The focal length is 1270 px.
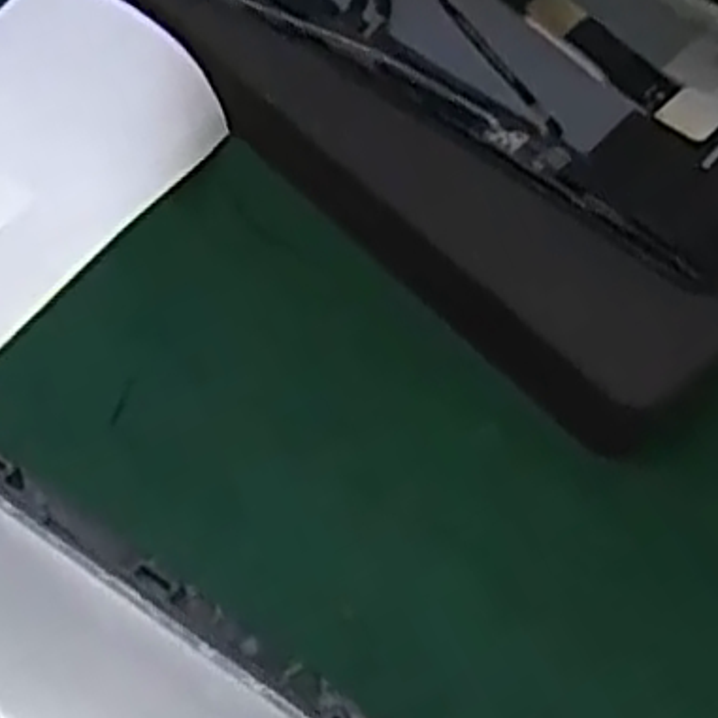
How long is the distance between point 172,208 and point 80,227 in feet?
0.082

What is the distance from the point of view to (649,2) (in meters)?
0.355

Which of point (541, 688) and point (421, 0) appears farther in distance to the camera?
point (421, 0)

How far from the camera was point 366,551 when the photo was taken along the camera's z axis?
0.891 ft

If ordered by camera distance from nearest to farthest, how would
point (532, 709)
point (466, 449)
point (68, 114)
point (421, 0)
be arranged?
point (532, 709), point (466, 449), point (68, 114), point (421, 0)

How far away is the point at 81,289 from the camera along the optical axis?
302 millimetres

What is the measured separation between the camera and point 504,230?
311 mm

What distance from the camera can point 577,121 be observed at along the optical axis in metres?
0.332

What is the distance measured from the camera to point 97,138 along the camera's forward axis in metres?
0.318

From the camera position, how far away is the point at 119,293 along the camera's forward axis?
0.994ft

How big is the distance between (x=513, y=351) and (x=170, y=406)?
3.13 inches

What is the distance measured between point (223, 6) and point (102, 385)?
0.387 feet

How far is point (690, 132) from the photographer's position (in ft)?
1.081

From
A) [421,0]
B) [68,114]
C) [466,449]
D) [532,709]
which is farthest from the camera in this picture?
[421,0]

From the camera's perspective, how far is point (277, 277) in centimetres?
31.5

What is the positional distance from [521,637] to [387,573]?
0.030 meters

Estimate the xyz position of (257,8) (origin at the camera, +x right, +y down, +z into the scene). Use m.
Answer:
(-0.027, -0.095, 0.341)

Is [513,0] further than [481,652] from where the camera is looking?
Yes

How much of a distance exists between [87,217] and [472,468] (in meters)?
0.111

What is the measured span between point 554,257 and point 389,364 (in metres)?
0.049

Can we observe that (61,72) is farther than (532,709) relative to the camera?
Yes

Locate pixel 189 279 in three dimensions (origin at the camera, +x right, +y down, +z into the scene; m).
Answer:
(-0.041, -0.019, 0.308)

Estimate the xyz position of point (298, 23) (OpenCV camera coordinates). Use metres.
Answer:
(-0.016, -0.091, 0.343)
